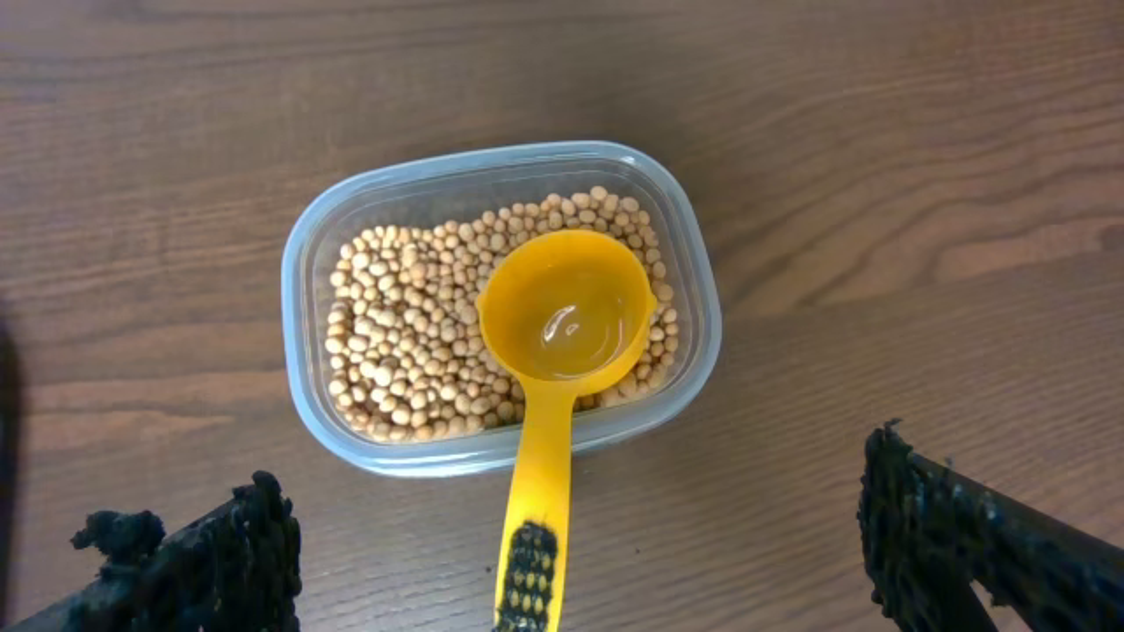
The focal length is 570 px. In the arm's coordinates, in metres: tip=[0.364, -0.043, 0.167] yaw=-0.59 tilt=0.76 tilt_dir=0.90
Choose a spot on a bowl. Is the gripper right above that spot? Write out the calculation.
Bowl: at (446, 186)
Going straight down, the gripper lands at: (535, 513)
Gap right in the picture ≈ -0.039 m
Gap up in the picture ≈ 0.126 m
Picture right, in the arm's axes = (cos(yaw), sin(yaw)) = (cos(-0.59), sin(-0.59)) = (0.831, -0.556)
Picture up, in the arm's axes = (-sin(yaw), cos(yaw)) = (0.556, 0.831)
Move = gap right * picture right + gap up * picture up = -0.039 * (0.831, -0.556) + 0.126 * (0.556, 0.831) = (0.038, 0.126) m
Target = tip + move = (0.364, -0.043) + (0.038, 0.126) = (0.402, 0.083) m
Length of the move = sqrt(0.038^2 + 0.126^2) = 0.132 m
Lined up (within 0.02 m)? 0.132 >= 0.02, so no
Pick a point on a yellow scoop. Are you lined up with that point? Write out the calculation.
Yellow scoop: at (568, 301)
Going straight down, the gripper lands at: (535, 513)
Gap right in the picture ≈ 0.013 m
Gap up in the picture ≈ 0.083 m
Picture right, in the arm's axes = (cos(yaw), sin(yaw)) = (cos(-0.59), sin(-0.59)) = (0.831, -0.556)
Picture up, in the arm's axes = (-sin(yaw), cos(yaw)) = (0.556, 0.831)
Move = gap right * picture right + gap up * picture up = 0.013 * (0.831, -0.556) + 0.083 * (0.556, 0.831) = (0.057, 0.062) m
Target = tip + move = (0.364, -0.043) + (0.057, 0.062) = (0.421, 0.019) m
Length of the move = sqrt(0.057^2 + 0.062^2) = 0.084 m
Lined up (within 0.02 m)? 0.084 >= 0.02, so no
